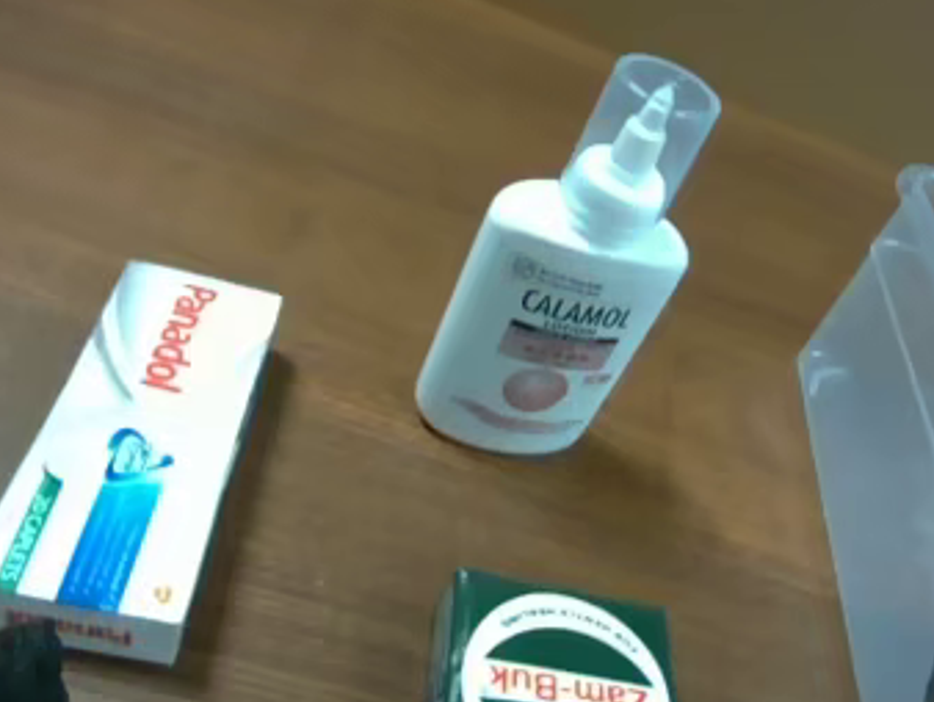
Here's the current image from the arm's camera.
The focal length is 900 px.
Which side is the small white bottle on compared to the white Panadol box seen at (92, 545) in the image, right or left?
1: right
2: left

1: right

Is the small white bottle narrow enough for the fingers, given they open to 33 mm?
1: Yes
2: No

2: No

Which direction in the image, down or up, should the small white bottle be moved toward the white Panadol box seen at (92, 545)?
1: down
2: up

1: down

